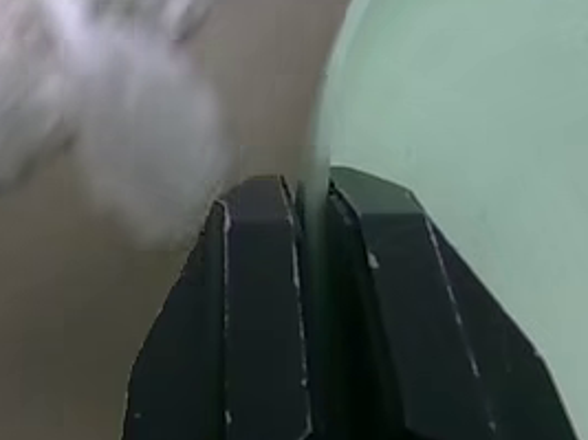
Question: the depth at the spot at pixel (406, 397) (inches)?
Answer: ~2.7 inches

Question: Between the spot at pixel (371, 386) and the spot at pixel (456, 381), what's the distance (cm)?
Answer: ~0.7 centimeters

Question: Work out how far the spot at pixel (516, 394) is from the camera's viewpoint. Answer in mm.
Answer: ~71 millimeters

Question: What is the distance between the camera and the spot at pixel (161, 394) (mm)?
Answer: ~67 millimeters

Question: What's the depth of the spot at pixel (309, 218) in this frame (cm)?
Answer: ~9.2 centimeters

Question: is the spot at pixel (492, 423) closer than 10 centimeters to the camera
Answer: Yes

